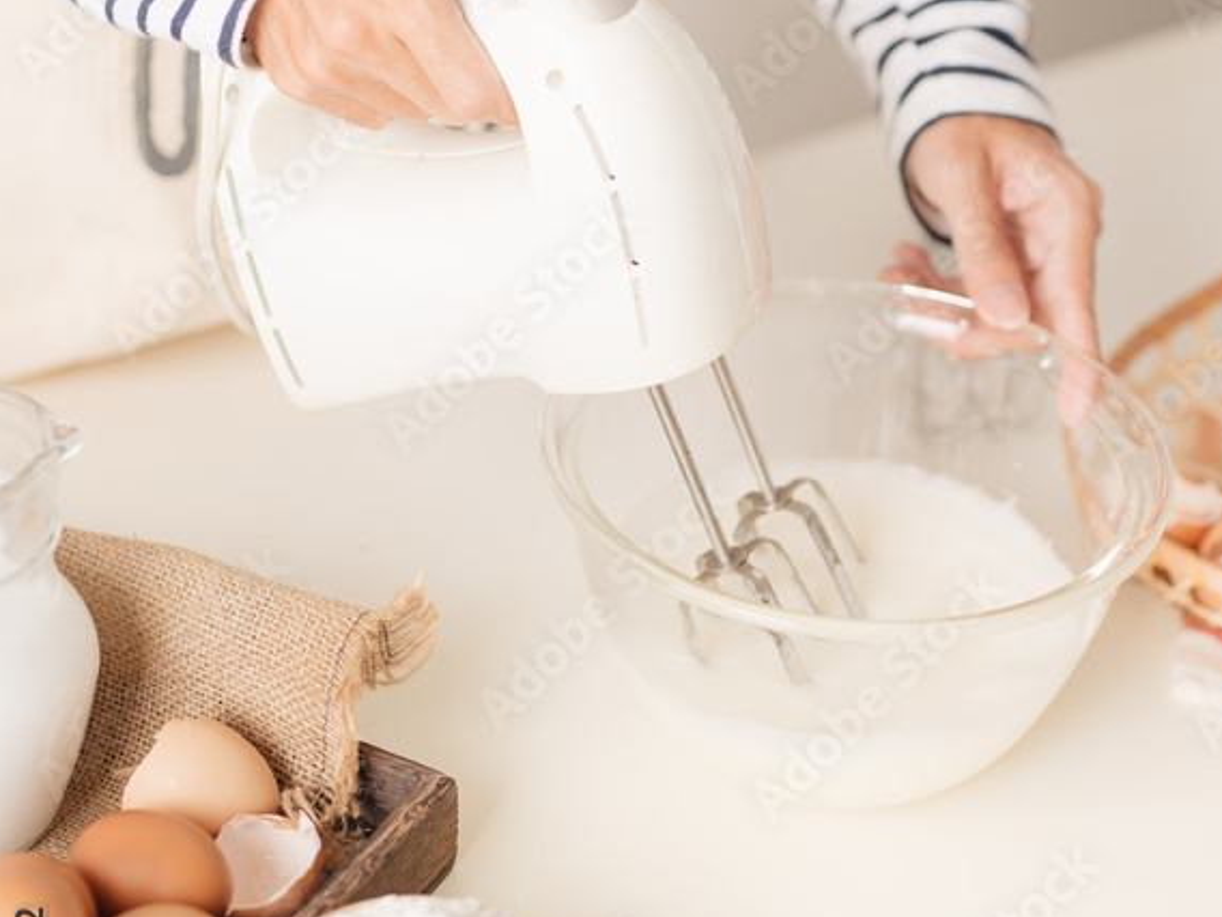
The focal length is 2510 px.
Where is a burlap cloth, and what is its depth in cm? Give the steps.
Pixel: (226, 670)
Edges: (102, 666), (416, 666)
Size in pixels = 416 - 102 = 314 px
Actual size ≈ 10.2 cm
Distance = focal length · actual size / size in pixels = 2510 · 10.2 / 314 = 81.5 cm
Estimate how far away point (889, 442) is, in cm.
97.1
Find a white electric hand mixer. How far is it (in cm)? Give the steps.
Pixel: (526, 237)
Edges: (229, 76), (855, 554)
Size in pixels = √((855 - 229)² + (554 - 76)²) = 788 px
Actual size ≈ 24.0 cm
Distance = focal length · actual size / size in pixels = 2510 · 24.0 / 788 = 76.4 cm
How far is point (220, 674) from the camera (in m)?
0.811
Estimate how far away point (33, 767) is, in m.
0.762
